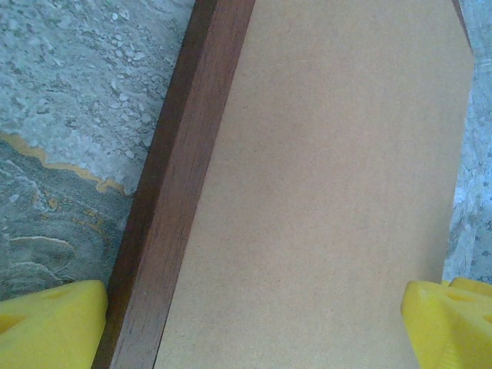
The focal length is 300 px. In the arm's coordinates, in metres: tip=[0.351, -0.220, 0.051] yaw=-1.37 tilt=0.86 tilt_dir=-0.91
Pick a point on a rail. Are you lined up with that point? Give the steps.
Rail: pixel (165, 223)
Where the gripper would land, going straight down: (191, 269)
Offset right in the picture: about -0.015 m
Offset up in the picture: about 0.022 m
Picture right, in the arm's axes = (cos(yaw), sin(yaw)) = (cos(-1.37), sin(-1.37)) = (0.199, -0.980)
Picture up, in the arm's axes = (-sin(yaw), cos(yaw)) = (0.980, 0.199)
Move = offset right * picture right + offset up * picture up = -0.015 * (0.199, -0.980) + 0.022 * (0.980, 0.199) = (0.019, 0.019) m
New position = tip + move = (0.351, -0.220) + (0.019, 0.019) = (0.370, -0.201) m
Distance to move = sqrt(0.019^2 + 0.019^2) = 0.027 m
Lined up (within 0.02 m)? 0.027 >= 0.02, so no
